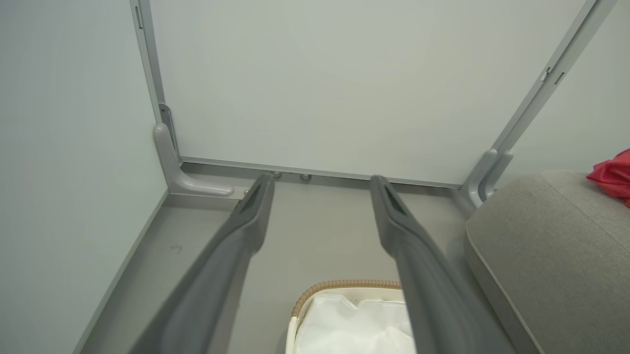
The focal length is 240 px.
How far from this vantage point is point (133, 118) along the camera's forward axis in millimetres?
415

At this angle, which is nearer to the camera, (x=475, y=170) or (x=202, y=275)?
(x=202, y=275)

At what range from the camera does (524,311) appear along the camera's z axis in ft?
1.44

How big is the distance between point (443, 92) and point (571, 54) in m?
0.36

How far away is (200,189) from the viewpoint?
599mm

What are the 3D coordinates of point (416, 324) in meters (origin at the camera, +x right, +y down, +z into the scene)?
(0.027, 0.042, 0.063)

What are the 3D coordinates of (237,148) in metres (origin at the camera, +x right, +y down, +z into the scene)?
(-0.224, -0.061, 0.692)

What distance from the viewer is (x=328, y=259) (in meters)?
0.61

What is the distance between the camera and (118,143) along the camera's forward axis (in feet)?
1.25

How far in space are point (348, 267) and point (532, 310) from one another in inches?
14.61

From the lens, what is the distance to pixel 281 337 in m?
0.46

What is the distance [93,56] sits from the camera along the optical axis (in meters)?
0.30

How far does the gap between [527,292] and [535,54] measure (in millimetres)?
577

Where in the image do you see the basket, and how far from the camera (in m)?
(344,285), 0.412 m

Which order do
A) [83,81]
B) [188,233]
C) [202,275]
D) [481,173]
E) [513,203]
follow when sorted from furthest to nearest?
[481,173], [188,233], [513,203], [83,81], [202,275]

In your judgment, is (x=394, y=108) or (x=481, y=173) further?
(x=481, y=173)

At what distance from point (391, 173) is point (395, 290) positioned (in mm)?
438

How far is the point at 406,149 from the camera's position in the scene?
0.74 meters
